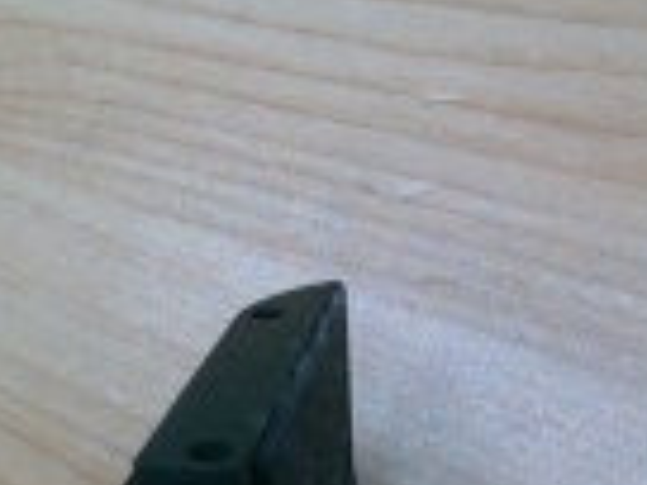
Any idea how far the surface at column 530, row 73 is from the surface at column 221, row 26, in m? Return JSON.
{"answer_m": 0.043}
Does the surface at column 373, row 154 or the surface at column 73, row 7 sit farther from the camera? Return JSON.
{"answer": "surface at column 73, row 7"}
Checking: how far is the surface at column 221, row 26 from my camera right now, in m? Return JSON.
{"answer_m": 0.148}
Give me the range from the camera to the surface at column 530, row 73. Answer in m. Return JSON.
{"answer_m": 0.136}
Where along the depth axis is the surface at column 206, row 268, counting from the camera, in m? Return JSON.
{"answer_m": 0.125}
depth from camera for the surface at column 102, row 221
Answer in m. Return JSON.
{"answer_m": 0.131}
